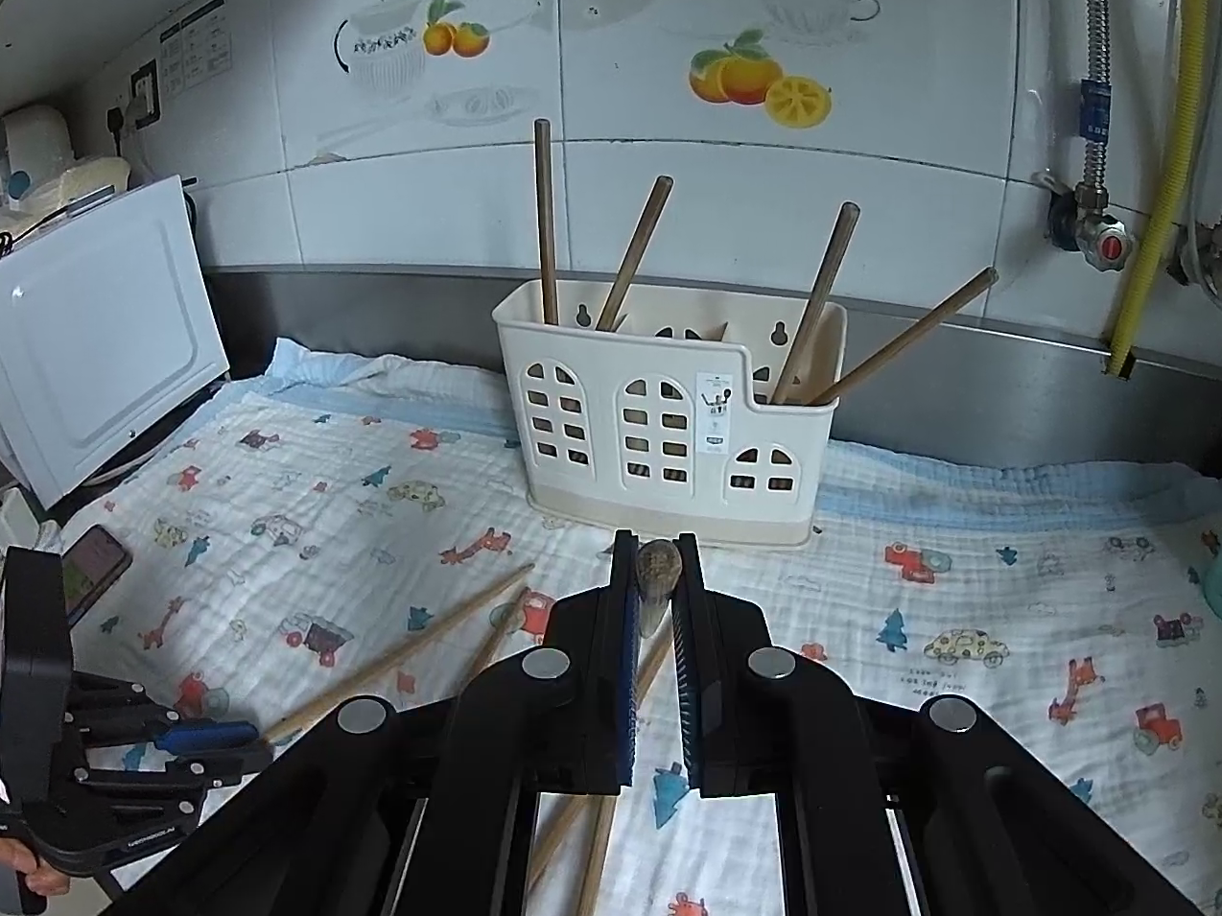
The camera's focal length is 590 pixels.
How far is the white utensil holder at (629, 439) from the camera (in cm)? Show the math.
True size ≈ 18.7 cm
Opposite edges: (512, 402), (830, 423)
Size in the image = sqrt((830 - 512)^2 + (423 - 402)^2) = 319 px
Distance = focal length * true size / size in the image = 590 * 18.7 / 319 = 34.6 cm
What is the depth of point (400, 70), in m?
0.420
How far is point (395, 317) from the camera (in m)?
0.526
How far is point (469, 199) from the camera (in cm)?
46.8
